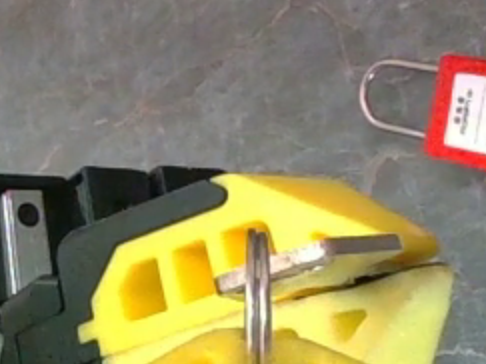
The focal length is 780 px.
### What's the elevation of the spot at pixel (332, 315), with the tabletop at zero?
It's 0.169 metres up.

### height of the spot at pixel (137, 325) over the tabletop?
Its height is 0.182 metres.

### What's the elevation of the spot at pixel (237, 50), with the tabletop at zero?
It's 0.000 metres up.

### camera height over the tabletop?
The camera is at 0.272 metres.

